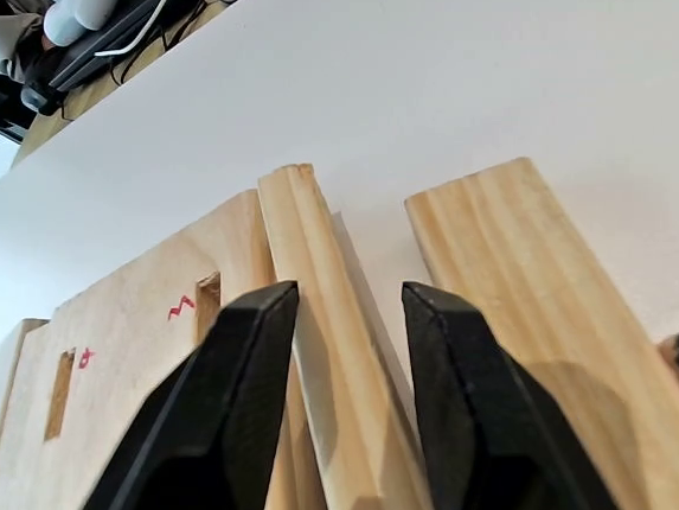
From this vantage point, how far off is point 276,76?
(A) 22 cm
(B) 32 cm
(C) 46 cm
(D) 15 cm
A

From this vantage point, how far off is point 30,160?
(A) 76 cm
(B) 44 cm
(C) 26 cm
B

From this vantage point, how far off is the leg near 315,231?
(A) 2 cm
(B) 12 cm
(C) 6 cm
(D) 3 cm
B

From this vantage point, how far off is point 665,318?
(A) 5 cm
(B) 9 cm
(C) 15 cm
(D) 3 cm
B

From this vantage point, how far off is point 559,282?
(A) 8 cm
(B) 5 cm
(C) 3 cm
A

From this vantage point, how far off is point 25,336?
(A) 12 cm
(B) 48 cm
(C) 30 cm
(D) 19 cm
D

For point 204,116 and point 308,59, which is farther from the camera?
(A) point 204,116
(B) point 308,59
A

